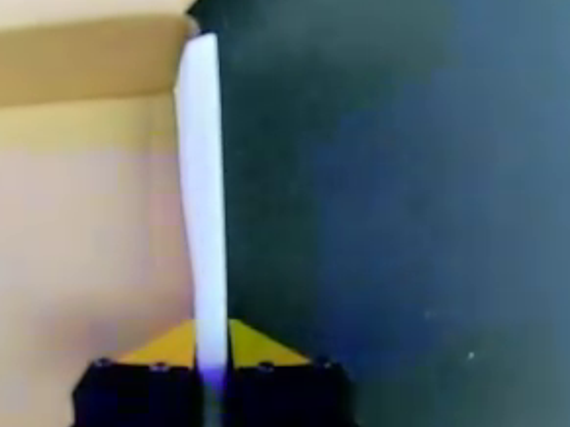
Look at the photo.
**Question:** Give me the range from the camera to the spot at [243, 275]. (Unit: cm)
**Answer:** ~11.4 centimeters

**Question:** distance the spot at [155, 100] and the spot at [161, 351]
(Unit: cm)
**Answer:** ~7.1 centimeters

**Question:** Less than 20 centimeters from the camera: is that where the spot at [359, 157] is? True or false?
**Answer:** true

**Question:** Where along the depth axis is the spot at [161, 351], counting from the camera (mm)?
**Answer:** ~84 millimeters

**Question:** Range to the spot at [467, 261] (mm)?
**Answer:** ~126 millimeters

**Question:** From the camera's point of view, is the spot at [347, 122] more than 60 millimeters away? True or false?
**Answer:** true

